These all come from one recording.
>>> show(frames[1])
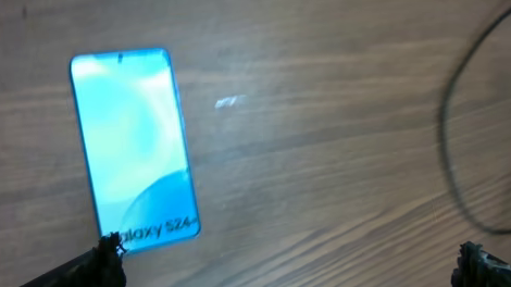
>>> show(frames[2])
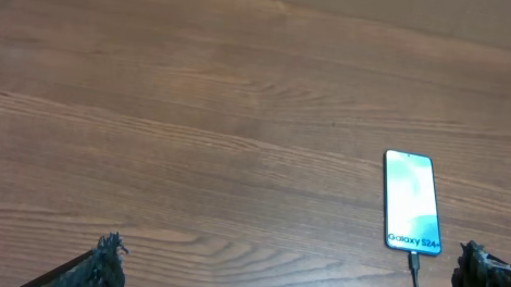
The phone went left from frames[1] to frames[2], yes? No.
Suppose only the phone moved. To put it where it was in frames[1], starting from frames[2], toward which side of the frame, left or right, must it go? Left.
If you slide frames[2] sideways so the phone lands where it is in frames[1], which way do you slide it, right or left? Left.
